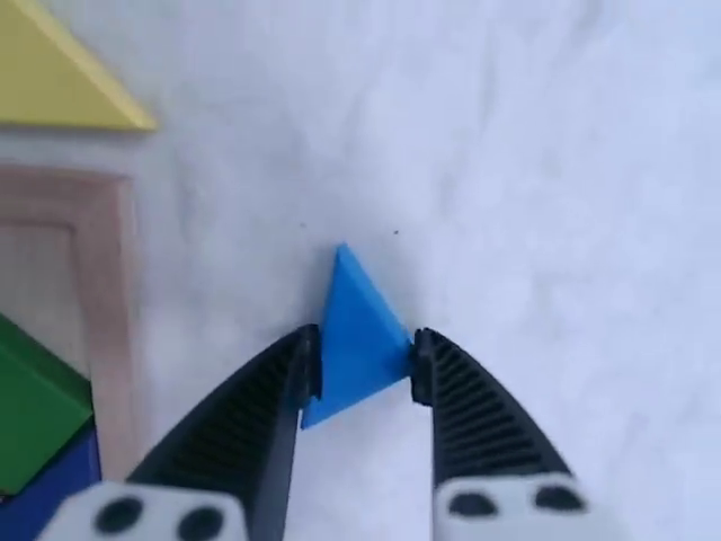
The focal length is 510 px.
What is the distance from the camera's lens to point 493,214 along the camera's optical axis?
0.117 m

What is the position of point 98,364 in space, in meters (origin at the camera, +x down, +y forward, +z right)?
(0.022, 0.120, -0.064)

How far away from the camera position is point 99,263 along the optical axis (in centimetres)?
11.2

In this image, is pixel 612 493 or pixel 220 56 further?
pixel 612 493

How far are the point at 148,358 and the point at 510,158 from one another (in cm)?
10.0

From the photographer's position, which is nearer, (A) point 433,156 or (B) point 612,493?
(A) point 433,156

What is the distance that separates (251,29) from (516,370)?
10.0 centimetres

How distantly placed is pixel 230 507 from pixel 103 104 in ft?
0.259

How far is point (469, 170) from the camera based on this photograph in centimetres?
11.3

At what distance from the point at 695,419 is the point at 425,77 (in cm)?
11.2

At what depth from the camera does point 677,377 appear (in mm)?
130

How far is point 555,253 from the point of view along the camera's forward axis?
0.392 feet

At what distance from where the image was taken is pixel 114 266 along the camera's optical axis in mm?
112

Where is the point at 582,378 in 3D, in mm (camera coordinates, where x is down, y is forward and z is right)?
(27, 130, 54)

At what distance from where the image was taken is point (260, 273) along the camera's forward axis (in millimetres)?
121

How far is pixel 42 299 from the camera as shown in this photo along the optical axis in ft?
0.398

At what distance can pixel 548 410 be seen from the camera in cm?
13.3

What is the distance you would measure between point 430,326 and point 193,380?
6.2 centimetres

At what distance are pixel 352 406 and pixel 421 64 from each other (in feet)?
0.263

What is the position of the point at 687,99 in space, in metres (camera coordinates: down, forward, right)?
(-0.036, 0.108, 0.067)
